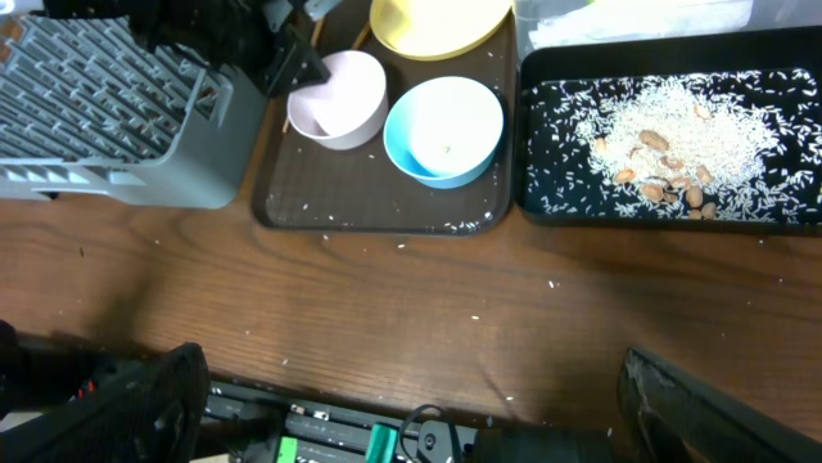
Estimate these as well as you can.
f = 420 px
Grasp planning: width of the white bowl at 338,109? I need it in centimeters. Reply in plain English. 11.5 centimetres, roughly.
